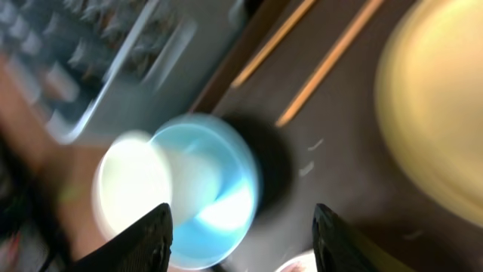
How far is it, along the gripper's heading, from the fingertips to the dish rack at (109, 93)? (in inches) 4.2 inches
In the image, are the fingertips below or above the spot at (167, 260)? Above
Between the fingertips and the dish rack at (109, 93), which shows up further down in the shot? The fingertips
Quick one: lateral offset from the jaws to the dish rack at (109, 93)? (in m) Left 0.098 meters
